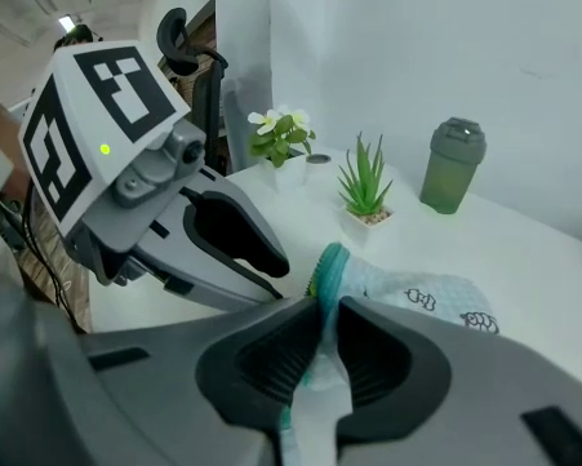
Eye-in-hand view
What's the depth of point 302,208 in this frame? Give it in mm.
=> ~315 mm
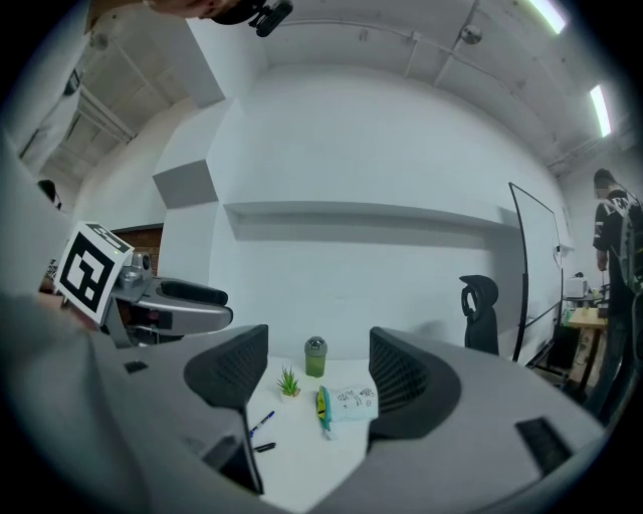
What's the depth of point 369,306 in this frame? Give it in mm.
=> ~732 mm
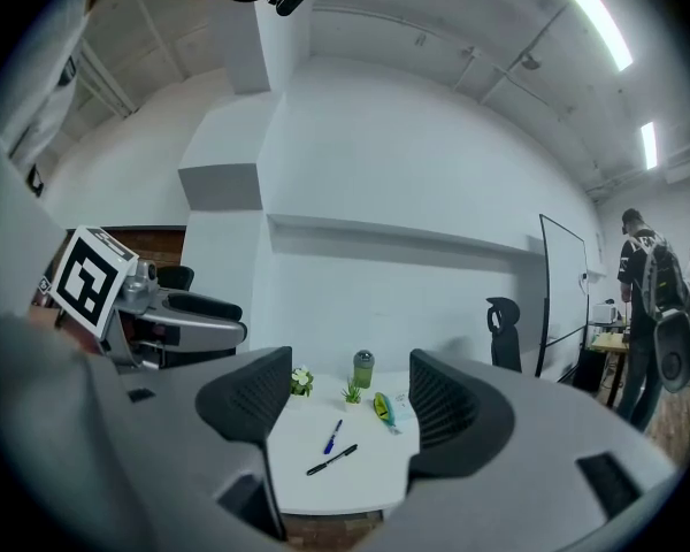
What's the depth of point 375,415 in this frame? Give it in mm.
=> ~483 mm
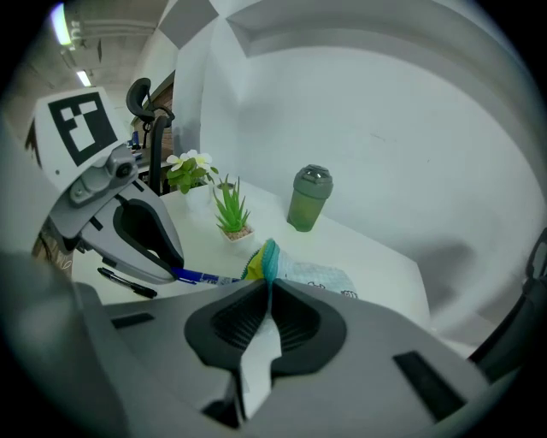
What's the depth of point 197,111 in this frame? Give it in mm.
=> ~389 mm
